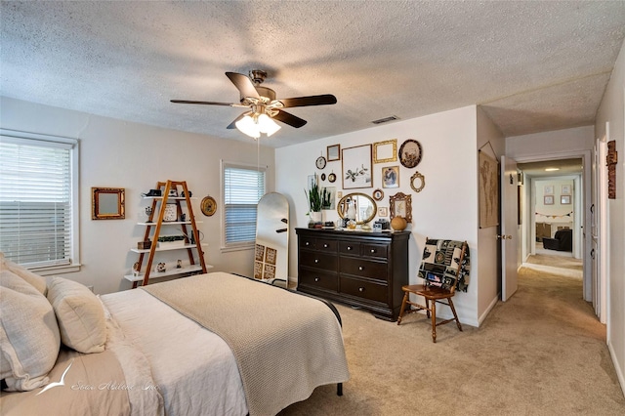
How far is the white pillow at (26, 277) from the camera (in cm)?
160.5
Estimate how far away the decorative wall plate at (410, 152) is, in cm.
363.9
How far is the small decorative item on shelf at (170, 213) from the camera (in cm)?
383.8
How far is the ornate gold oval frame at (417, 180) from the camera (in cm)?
360.7
